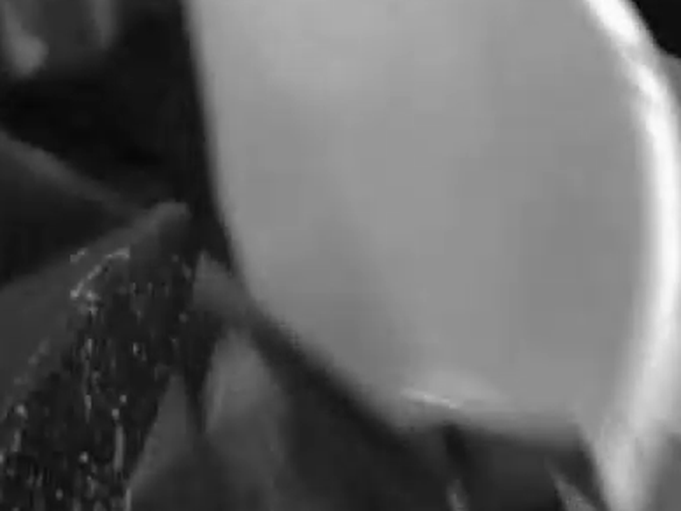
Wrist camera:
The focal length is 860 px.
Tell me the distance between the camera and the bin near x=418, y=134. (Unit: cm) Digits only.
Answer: 37.3
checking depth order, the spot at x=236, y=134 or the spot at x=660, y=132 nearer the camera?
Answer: spot at x=660, y=132
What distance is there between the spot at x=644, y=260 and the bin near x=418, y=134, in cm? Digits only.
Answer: 13.6
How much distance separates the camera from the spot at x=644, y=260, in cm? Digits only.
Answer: 25.8
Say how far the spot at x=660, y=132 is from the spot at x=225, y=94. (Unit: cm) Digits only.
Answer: 19.0
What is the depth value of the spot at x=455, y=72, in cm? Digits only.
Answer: 34.9
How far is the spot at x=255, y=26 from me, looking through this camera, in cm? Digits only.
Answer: 36.4
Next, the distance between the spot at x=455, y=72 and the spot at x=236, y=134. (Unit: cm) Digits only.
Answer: 10.0
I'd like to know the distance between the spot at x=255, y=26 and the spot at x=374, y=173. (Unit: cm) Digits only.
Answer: 7.3
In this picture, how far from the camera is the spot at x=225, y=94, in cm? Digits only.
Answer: 37.5
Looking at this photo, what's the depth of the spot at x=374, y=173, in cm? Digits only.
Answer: 39.2
